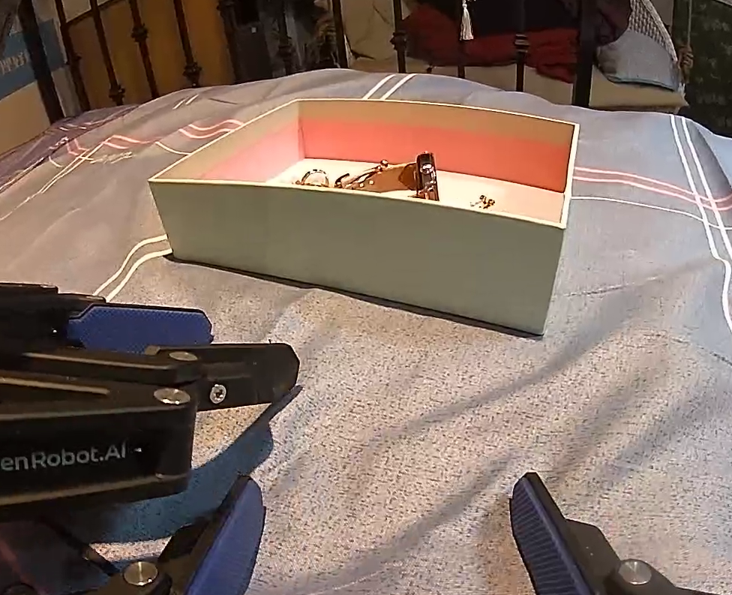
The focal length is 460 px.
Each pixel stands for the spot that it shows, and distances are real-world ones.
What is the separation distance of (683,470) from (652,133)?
1.194 feet

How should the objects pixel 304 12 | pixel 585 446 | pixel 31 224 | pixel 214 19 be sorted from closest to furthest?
pixel 585 446 → pixel 31 224 → pixel 214 19 → pixel 304 12

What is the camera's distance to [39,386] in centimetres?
6.6

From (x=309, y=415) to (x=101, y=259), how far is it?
0.608 feet

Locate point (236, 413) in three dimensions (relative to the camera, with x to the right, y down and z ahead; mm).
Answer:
(-45, 39, 152)

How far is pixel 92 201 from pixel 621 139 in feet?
1.47

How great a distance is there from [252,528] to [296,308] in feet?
0.36

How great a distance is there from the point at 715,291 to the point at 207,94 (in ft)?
1.96

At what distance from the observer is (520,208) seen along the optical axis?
26.2 cm

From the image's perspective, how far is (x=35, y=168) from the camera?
503mm

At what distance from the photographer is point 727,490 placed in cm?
10.1

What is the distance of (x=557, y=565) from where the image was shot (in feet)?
0.24

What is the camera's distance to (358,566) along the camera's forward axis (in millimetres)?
105

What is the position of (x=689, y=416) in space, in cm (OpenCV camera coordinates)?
(10.9, 3.6, 12.3)

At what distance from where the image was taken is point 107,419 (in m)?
0.07

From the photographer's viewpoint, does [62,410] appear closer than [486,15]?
Yes

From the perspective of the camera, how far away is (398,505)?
0.12 meters

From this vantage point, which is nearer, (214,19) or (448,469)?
(448,469)

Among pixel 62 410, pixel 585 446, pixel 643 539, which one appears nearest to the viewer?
pixel 62 410

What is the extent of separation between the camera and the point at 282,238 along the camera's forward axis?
20.1 centimetres

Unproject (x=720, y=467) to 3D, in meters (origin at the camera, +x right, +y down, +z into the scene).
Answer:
(0.113, 0.050, 0.108)

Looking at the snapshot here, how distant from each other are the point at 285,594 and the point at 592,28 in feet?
3.07

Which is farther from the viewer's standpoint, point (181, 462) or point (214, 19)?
point (214, 19)
